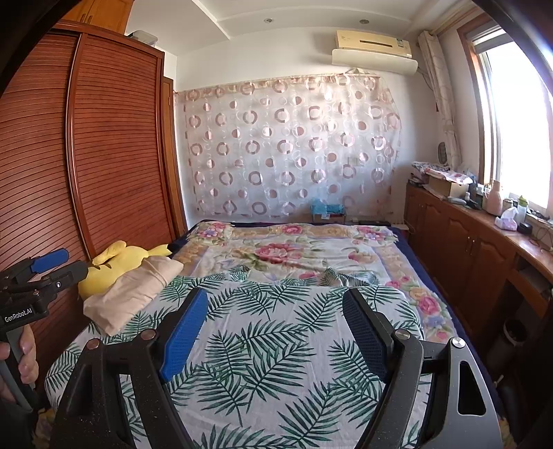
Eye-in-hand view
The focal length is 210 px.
So how far away from us is the spot at pixel [206, 130] in this picture? Report lengths in cm. Leave out the unit. -> 191.1
which one is more distant the rumpled bump at [339, 276] or the beige folded garment at [138, 290] -> rumpled bump
Which of the floral blanket at [283, 252] and the yellow plush toy at [114, 266] is the camera farther from? -> floral blanket
